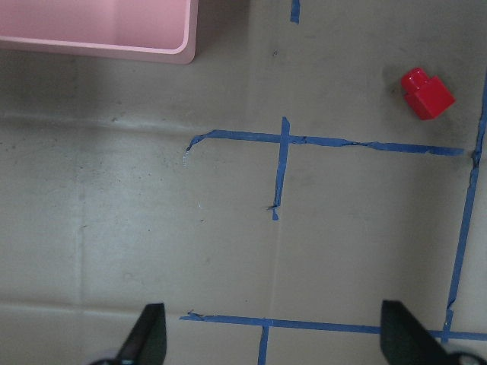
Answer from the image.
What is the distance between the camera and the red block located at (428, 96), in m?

0.394

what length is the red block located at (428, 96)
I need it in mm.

59

